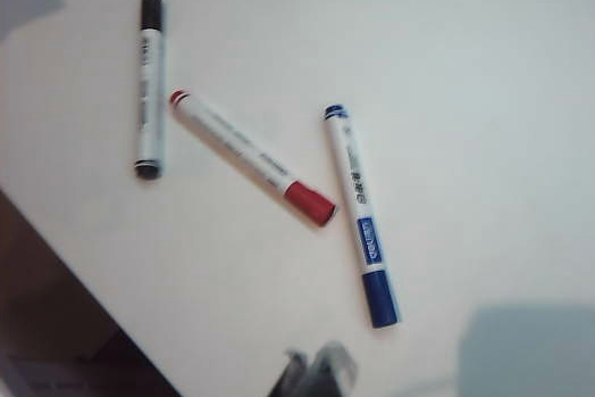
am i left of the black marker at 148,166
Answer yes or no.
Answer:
no
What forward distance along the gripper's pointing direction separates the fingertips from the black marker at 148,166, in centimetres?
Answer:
23.0 cm
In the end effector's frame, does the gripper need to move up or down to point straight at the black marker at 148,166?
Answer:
down
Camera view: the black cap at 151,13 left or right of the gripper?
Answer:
left
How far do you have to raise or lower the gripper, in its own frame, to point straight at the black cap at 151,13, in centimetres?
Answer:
3.1 cm down
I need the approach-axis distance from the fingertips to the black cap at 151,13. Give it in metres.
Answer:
0.325 m
